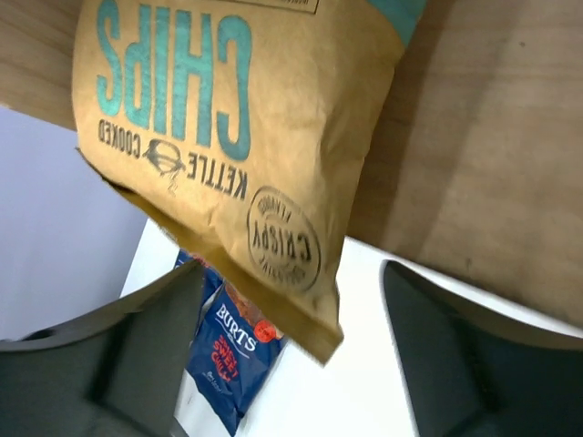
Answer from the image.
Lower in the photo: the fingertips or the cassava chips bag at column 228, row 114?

the fingertips

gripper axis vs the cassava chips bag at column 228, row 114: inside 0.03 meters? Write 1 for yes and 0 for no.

0

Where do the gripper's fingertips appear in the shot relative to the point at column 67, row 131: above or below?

below

